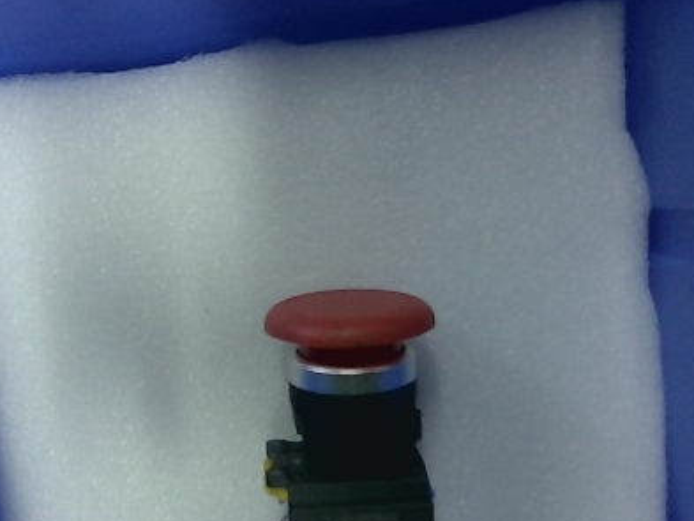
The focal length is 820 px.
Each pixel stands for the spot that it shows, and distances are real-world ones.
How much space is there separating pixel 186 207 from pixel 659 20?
116 mm

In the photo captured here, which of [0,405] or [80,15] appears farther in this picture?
[0,405]

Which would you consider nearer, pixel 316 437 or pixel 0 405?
pixel 316 437

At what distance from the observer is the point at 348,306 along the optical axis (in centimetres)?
18.4

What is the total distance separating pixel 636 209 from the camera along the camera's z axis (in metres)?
0.208

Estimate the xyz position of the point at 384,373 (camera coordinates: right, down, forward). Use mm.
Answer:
(8, 24, 177)

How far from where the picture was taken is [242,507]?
210 millimetres

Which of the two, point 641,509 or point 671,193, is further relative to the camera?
point 641,509

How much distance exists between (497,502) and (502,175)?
8.4 cm

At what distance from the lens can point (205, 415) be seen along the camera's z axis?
0.207 m

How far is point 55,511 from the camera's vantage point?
206 mm

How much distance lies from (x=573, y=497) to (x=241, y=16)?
14.6 centimetres

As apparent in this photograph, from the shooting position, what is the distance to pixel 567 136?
20.5 cm

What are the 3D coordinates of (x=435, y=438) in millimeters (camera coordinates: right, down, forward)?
(23, 46, 212)

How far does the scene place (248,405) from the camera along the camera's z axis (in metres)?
0.207

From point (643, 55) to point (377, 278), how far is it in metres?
0.081

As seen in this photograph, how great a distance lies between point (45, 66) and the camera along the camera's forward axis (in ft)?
0.641

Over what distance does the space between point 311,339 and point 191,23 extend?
79mm

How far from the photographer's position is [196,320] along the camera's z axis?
0.670ft

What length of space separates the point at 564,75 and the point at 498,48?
0.056 feet

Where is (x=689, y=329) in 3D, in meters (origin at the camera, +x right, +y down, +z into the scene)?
(0.079, 0.016, 0.195)
